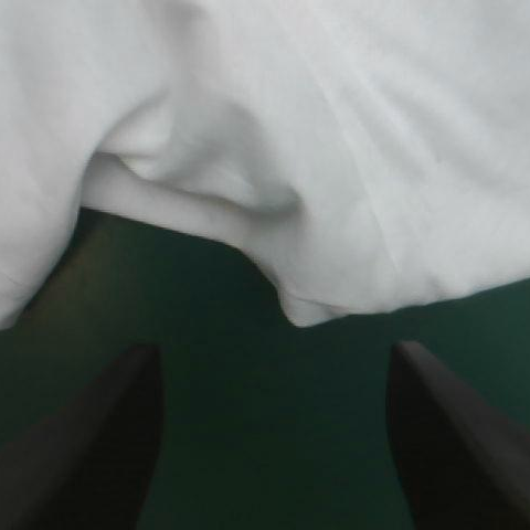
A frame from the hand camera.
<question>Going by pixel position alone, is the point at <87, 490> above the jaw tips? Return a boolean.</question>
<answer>False.</answer>
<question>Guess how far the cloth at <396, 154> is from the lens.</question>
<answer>0.166 metres.</answer>
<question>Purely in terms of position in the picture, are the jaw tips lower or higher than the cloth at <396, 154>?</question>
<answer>Lower.</answer>
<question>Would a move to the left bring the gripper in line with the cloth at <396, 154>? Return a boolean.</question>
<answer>False</answer>
